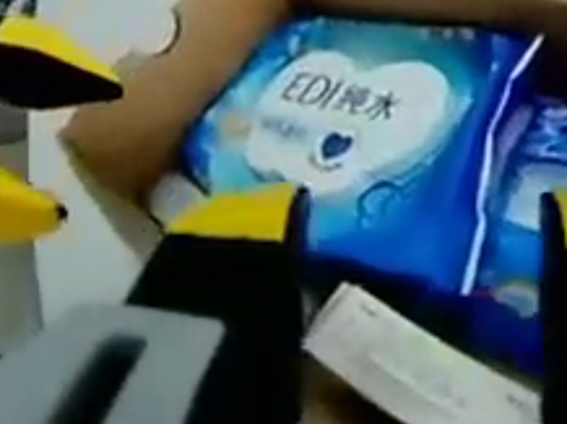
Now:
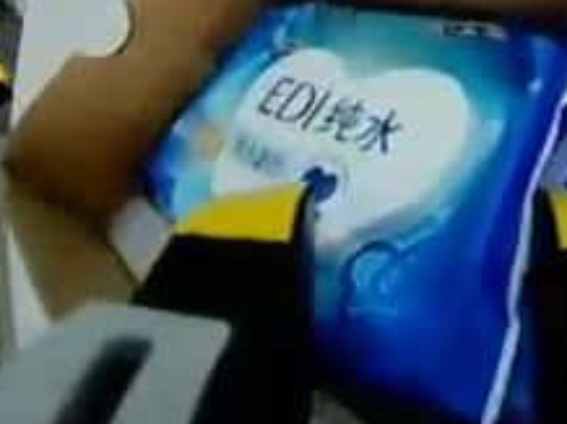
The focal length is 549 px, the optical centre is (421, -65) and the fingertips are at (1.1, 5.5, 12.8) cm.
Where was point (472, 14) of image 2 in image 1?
[449, 22]
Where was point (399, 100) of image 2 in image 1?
[396, 84]
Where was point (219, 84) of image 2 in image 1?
[243, 82]
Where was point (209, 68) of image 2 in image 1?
[234, 70]
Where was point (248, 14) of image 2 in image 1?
[268, 26]
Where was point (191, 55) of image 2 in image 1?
[221, 58]
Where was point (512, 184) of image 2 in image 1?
[477, 136]
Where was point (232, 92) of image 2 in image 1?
[255, 87]
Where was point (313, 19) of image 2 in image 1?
[323, 29]
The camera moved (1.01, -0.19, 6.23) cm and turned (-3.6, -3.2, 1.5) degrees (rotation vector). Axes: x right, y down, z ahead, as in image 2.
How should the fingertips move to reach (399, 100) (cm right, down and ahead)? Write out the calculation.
Match in image 1: (396, 84)
Lens distortion: small
Without the rotation = (396, 84) rotated by (3.6, 3.2, -1.5) degrees = (430, 48)
Parallax in y = 48 - 100 = -52 px
Pixels from centre = 48 - (-65) = 113 px
Depth = (focal length * move down - pixels from centre * move ahead) / parallax = (549 * (-0.19) - 113 * 6.23) / (-52) = (-104.31 - 703.99) / (-52) = -808.3 / (-52) = 15.5 cm
Right of the camera ~ -0.7 cm
Down from the camera ~ 4.8 cm
Offset = (right, down, depth) - fingertips = (-0.7, 4.8, 15.5) - (1.1, 5.5, 12.8) = (-1.8, -0.7, 2.7) cm
Between the fingers? no
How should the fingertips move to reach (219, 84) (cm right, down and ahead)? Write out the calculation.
Match in image 1: (243, 82)
Lens distortion: large, but it has little effect on this depth
Without the rotation = (243, 82) rotated by (3.6, 3.2, -1.5) degrees = (282, 48)
Parallax in x = 282 - 219 = 63 px
Pixels from centre = 282 - 421 = -139 px
Depth = (focal length * move right - pixels from centre * move ahead) / parallax = (549 * 1.01 - (-139) * 6.23) / 63 = (554.49 - (-865.97)) / 63 = 1420.46 / 63 = 22.5 cm
Right of the camera ~ -8.9 cm
Down from the camera ~ 6.6 cm
Offset = (right, down, depth) - fingertips = (-8.9, 6.6, 22.5) - (1.1, 5.5, 12.8) = (-10.0, 1.1, 9.7) cm
Between the fingers? no
